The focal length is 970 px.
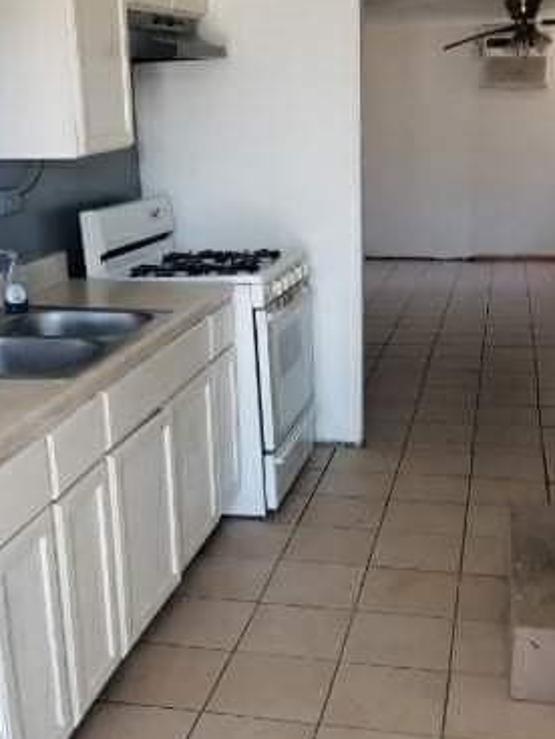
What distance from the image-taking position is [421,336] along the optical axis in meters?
6.25

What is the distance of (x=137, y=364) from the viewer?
8.28 ft

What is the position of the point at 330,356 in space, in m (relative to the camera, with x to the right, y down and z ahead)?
(0.23, -0.05, 4.17)

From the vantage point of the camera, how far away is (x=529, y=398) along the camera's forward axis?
486 cm

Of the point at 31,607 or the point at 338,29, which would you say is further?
the point at 338,29

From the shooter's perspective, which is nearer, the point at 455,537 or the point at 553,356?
the point at 455,537

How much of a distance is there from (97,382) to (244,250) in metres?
1.90

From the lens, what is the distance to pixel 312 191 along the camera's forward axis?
13.2 ft

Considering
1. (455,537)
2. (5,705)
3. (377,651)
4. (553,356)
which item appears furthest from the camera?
(553,356)

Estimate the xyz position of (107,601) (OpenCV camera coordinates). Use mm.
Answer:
(-410, 561, 2327)

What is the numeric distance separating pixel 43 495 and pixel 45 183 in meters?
1.64

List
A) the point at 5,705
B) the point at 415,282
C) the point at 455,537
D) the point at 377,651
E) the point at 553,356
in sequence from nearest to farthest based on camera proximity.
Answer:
the point at 5,705 < the point at 377,651 < the point at 455,537 < the point at 553,356 < the point at 415,282

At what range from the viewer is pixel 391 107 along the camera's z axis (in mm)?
9047

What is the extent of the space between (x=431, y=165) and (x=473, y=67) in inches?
35.9

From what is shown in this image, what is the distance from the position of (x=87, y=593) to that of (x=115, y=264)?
5.34 ft

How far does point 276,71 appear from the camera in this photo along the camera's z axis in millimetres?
3950

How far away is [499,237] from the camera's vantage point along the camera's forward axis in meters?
9.18

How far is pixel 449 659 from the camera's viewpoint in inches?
102

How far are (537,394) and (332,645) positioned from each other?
2.63 metres

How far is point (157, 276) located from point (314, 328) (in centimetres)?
85

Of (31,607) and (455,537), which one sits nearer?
(31,607)

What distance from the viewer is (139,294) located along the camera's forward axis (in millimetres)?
3201

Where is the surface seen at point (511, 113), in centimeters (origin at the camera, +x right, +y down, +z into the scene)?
(210, -229, 887)
